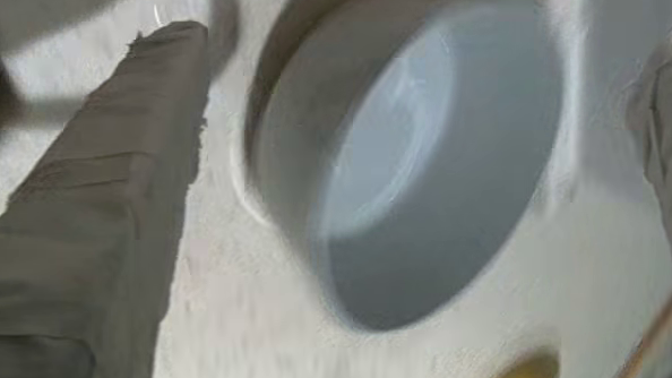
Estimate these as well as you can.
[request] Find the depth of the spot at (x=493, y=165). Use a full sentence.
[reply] The spot at (x=493, y=165) is at a depth of 29.7 cm.
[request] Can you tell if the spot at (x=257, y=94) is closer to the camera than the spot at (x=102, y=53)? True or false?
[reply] false
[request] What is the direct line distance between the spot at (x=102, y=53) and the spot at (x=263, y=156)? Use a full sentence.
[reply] In the real scene, the spot at (x=102, y=53) and the spot at (x=263, y=156) are separated by 6.2 cm, point to point.
